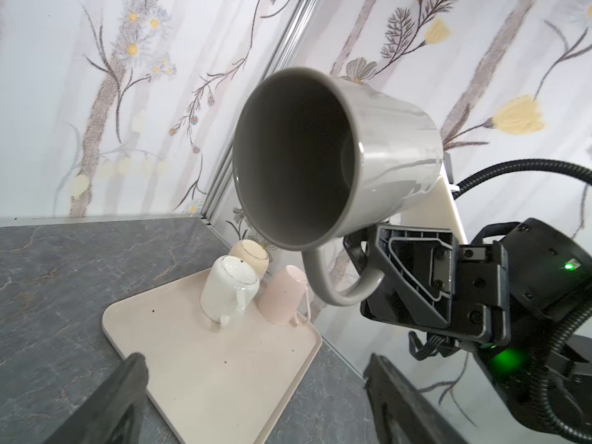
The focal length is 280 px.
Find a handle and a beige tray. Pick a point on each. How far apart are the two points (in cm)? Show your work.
Handle: at (371, 278), depth ≈ 17.3 cm
Beige tray: at (227, 377), depth ≈ 42.1 cm
Gap across the image ≈ 23.2 cm
Depth gap = 42.1 − 17.3 = 24.8 cm
Straight-line distance = √(gap across the image² + depth gap²) = √(23.2² + 24.8²) = 34.0 cm
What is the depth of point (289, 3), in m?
0.72
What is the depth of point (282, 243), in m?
0.12
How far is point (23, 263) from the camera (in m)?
0.41
